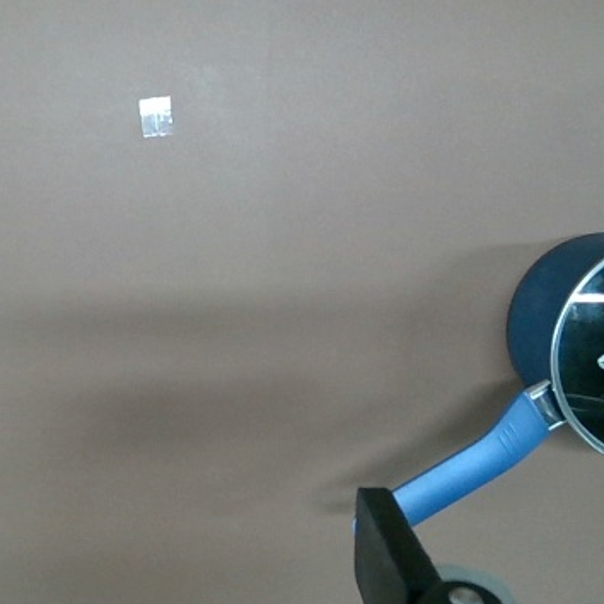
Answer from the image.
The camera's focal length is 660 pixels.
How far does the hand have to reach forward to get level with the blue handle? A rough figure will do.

297 millimeters

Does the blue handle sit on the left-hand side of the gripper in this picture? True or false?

False

